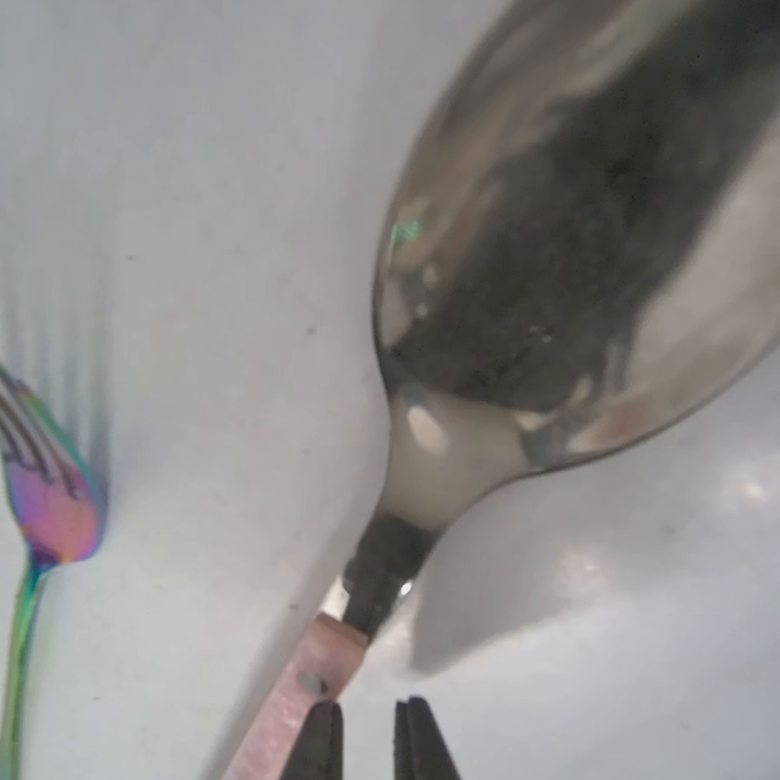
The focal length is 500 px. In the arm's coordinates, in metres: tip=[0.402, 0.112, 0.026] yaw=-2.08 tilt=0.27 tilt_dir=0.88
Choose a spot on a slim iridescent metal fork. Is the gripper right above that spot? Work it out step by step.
Slim iridescent metal fork: at (53, 491)
Going straight down, the gripper lands at: (391, 683)
Gap right in the picture ≈ -0.073 m
Gap up in the picture ≈ 0.032 m
Picture right, in the arm's axes = (cos(yaw), sin(yaw)) = (cos(-2.08), sin(-2.08)) = (-0.487, -0.873)
Picture up, in the arm's axes = (-sin(yaw), cos(yaw)) = (0.873, -0.487)
Move = gap right × picture right + gap up × picture up = -0.073 × (-0.487, -0.873) + 0.032 × (0.873, -0.487) = (0.063, 0.048) m
Goal = tip + move = (0.402, 0.112) + (0.063, 0.048) = (0.465, 0.160) m
Distance to move = √(0.063² + 0.048²) = 0.079 m
Lined up (within 0.02 m)? 0.079 ≥ 0.02, so no
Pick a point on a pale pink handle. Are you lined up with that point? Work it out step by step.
Pale pink handle: at (326, 656)
Going straight down, the gripper lands at: (391, 683)
Gap right in the picture ≈ -0.009 m
Gap up in the picture ≈ 0.016 m
Picture right, in the arm's axes = (cos(yaw), sin(yaw)) = (cos(-2.08), sin(-2.08)) = (-0.487, -0.873)
Picture up, in the arm's axes = (-sin(yaw), cos(yaw)) = (0.873, -0.487)
Move = gap right × picture right + gap up × picture up = -0.009 × (-0.487, -0.873) + 0.016 × (0.873, -0.487) = (0.018, 0.000) m
Goal = tip + move = (0.402, 0.112) + (0.018, 0.000) = (0.420, 0.112) m
Distance to move = √(0.018² + 0.000²) = 0.018 m
Lined up (within 0.02 m)? 0.018 < 0.02, so yes
